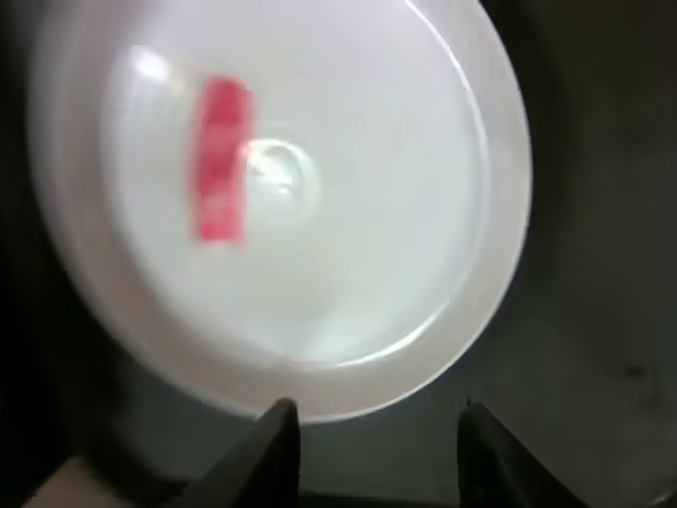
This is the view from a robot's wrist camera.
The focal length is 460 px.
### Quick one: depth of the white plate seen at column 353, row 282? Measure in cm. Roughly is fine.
18 centimetres

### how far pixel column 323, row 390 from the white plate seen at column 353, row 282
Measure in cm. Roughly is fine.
5 centimetres

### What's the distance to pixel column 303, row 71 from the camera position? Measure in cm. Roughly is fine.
17 centimetres

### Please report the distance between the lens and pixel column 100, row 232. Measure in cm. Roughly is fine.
22 centimetres

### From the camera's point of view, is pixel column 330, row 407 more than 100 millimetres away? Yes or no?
Yes

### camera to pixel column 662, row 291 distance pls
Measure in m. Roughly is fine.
0.15 metres

